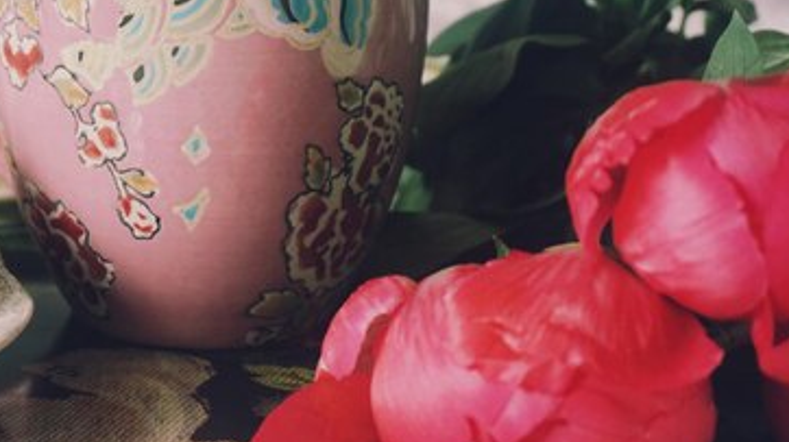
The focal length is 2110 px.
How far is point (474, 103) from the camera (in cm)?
53.0
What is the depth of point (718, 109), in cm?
37.6
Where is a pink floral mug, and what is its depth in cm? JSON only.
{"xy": [192, 86], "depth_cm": 46.0}
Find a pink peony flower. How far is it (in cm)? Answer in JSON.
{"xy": [504, 386], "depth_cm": 37.7}
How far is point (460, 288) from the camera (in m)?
0.388
